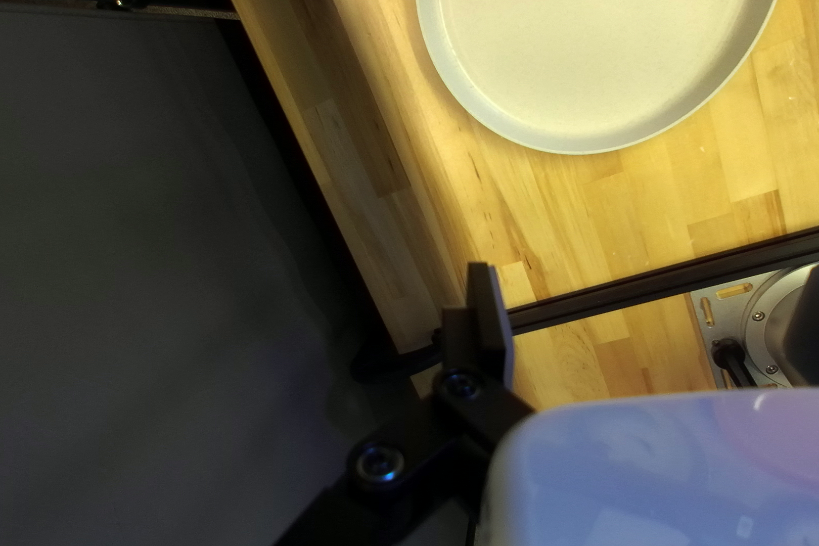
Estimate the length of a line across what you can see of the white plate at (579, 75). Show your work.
Actual span ≈ 21.4 cm
Edges: (441, 77), (729, 77)
Span in pixels = 729 − 441 = 288 px
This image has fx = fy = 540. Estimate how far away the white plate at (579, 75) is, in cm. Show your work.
Distance = focal length × actual span / span in pixels = 540 × 21.4 / 288 = 40.1 cm
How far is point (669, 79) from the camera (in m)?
0.41
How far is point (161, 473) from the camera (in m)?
0.39
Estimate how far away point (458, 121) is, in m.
0.45
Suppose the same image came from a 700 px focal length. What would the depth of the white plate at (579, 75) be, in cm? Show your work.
Distance = focal length × actual span / span in pixels = 700 × 21.4 / 288 = 52.0 cm
